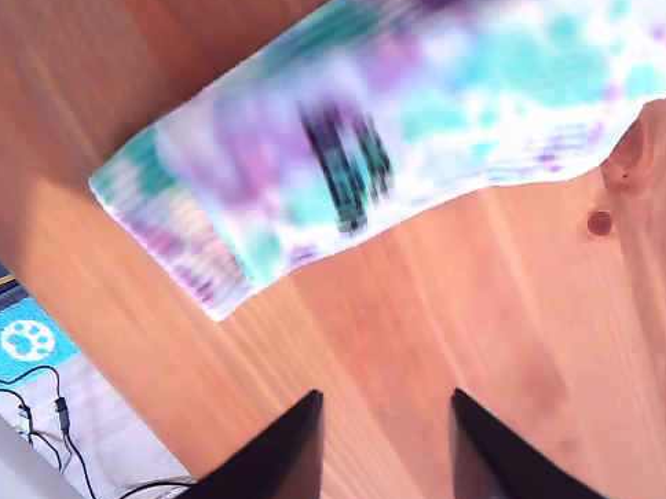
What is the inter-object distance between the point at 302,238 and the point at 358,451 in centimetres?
12.6

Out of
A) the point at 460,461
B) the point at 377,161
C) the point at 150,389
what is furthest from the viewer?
the point at 150,389

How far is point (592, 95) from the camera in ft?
0.71

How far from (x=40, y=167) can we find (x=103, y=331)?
2.65 inches

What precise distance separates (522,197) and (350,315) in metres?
0.09

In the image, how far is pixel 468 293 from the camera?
0.905ft

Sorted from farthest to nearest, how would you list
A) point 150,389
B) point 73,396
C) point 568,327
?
1. point 73,396
2. point 568,327
3. point 150,389

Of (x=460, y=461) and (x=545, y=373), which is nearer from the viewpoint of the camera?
(x=460, y=461)

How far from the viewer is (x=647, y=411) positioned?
330 millimetres

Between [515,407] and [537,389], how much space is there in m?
0.01

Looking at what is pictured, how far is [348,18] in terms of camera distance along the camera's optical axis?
0.21m

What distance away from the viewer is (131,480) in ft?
3.72

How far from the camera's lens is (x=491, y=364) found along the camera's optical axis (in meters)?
0.29

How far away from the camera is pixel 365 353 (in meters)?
0.28

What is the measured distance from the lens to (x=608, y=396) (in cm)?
32.0

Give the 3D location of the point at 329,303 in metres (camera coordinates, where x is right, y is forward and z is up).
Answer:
(-0.001, 0.264, -0.023)

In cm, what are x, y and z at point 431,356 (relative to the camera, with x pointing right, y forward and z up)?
(4.6, 28.6, -5.0)

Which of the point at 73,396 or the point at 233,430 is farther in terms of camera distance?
the point at 73,396

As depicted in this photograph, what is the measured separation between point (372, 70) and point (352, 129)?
0.068 feet

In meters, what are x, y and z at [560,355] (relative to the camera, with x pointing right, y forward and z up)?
(0.113, 0.302, -0.053)

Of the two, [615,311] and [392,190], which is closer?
[392,190]

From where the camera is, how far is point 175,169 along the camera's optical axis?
8.40 inches

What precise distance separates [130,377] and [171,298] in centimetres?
4.0
